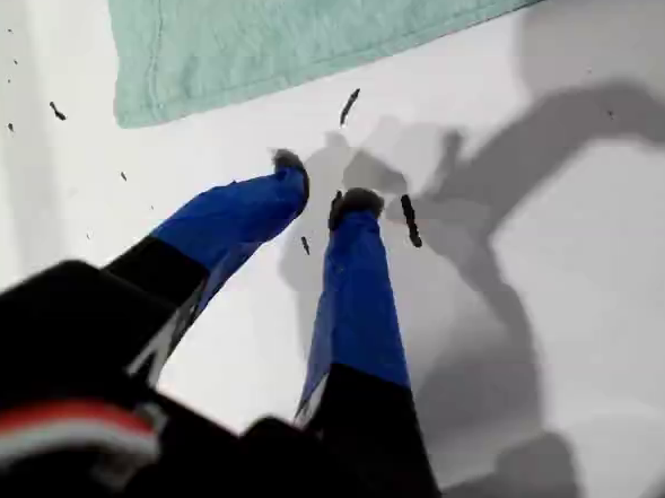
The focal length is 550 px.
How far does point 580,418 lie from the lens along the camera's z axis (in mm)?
169

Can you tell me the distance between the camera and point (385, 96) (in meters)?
0.17

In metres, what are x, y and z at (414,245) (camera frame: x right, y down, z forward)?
(0.027, -0.001, 0.183)

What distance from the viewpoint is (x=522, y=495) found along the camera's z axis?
0.18 m

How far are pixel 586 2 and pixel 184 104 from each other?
0.14 m

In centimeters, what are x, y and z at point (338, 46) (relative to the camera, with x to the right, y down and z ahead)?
(0.2, -6.4, 17.6)

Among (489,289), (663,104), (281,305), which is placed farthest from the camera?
(281,305)

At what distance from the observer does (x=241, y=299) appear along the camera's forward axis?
224 mm

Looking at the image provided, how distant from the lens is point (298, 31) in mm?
182

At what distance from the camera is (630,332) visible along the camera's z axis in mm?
157

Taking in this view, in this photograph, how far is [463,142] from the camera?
0.17 meters

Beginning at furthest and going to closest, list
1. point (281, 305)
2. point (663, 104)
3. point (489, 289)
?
point (281, 305)
point (489, 289)
point (663, 104)

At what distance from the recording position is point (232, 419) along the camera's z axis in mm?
243

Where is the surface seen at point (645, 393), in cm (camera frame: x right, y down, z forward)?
(9.0, 4.1, 15.9)

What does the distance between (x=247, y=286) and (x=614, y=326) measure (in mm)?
131

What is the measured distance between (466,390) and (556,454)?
0.03 m

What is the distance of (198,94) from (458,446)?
0.16m

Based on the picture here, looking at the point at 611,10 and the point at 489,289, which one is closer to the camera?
the point at 611,10

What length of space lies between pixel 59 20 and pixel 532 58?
0.19 metres

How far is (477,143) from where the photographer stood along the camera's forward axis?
6.52 inches

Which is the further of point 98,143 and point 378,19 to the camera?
point 98,143

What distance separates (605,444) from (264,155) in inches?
5.76

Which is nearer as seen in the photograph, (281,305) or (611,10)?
(611,10)
